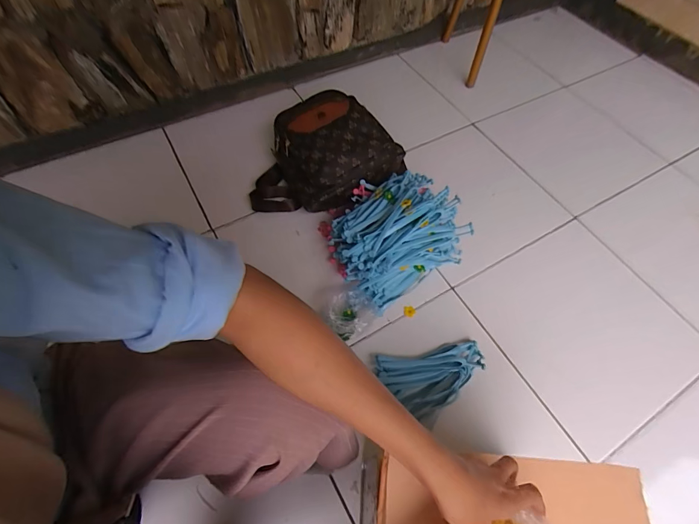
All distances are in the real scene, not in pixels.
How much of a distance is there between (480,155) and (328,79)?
19.46 inches

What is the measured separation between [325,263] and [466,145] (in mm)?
552

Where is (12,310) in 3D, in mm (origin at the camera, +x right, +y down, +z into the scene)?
(-162, 23, 169)

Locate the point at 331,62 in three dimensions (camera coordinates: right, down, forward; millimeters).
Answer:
(-56, -604, 1062)

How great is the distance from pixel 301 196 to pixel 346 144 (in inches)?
5.78

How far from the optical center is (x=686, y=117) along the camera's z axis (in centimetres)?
104.7

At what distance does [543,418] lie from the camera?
2.071 feet

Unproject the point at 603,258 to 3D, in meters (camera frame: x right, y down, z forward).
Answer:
(0.596, -0.009, 0.824)

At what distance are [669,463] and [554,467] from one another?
0.567 metres

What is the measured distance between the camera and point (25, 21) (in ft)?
2.253

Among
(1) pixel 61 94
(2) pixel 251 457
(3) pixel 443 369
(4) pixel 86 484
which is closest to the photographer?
(2) pixel 251 457

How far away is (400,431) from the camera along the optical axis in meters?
0.266

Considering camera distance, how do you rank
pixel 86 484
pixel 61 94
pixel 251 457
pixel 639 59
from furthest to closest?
pixel 639 59 > pixel 61 94 > pixel 86 484 > pixel 251 457

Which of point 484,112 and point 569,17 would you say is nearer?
point 484,112

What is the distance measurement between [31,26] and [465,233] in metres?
0.950

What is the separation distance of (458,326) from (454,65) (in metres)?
0.928

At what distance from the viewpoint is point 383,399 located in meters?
0.267

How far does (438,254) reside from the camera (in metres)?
0.698

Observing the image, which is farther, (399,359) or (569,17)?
(569,17)

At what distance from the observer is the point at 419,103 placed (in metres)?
1.054

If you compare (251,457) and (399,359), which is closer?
(251,457)

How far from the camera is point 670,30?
1122mm

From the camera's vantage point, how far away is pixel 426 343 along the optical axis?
71.0 cm
